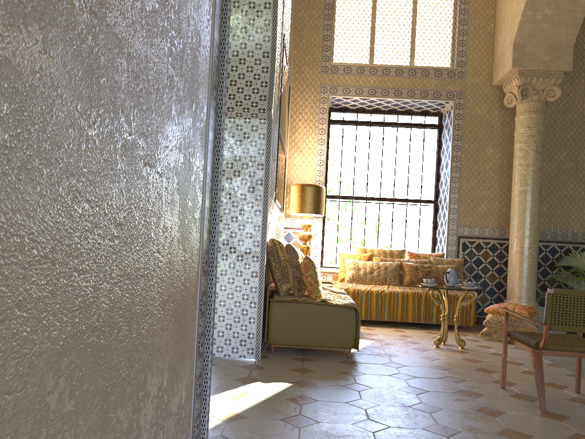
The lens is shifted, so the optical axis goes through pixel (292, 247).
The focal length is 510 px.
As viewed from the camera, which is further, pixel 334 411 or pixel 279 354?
pixel 279 354

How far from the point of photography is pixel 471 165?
11382mm

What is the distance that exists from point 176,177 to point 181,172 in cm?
9

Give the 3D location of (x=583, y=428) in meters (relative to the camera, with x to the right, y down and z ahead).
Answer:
(2.59, 1.61, 4.50)

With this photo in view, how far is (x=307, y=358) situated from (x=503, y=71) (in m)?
7.80

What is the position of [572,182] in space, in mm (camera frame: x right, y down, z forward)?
(6246, -1454, 11299)

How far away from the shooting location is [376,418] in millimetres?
4480

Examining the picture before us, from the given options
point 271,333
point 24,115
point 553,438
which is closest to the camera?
point 24,115

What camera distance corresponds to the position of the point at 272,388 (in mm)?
5230

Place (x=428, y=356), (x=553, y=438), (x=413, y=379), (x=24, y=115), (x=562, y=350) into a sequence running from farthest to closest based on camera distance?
(x=428, y=356) > (x=413, y=379) > (x=562, y=350) > (x=553, y=438) > (x=24, y=115)

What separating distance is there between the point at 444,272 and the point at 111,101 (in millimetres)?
9929

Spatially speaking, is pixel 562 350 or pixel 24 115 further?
pixel 562 350

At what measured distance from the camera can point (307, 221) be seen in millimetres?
10637

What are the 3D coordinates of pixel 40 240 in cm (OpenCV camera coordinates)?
(-56, -2, 112)

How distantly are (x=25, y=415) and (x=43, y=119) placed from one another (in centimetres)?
65

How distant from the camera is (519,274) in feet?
34.3

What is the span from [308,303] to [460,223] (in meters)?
5.89

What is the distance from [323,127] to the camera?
11.5m

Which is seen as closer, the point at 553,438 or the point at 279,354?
the point at 553,438

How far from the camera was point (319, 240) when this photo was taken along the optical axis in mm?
11483

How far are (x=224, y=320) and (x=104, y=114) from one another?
17.3 ft

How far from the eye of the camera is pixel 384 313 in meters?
10.1

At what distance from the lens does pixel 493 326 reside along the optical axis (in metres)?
9.11
